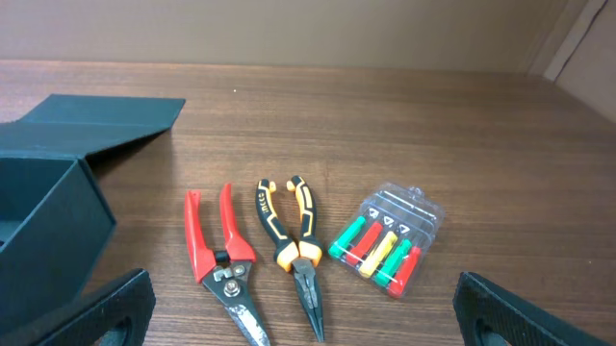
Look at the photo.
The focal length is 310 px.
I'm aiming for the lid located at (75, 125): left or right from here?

left

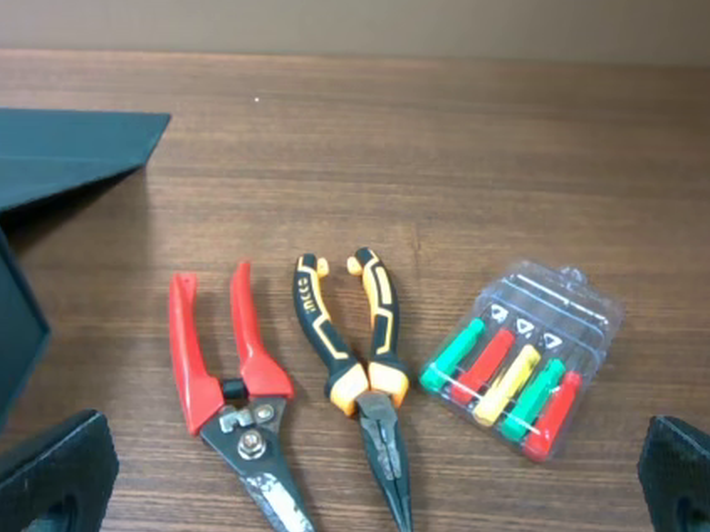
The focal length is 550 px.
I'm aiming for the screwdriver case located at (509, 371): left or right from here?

right

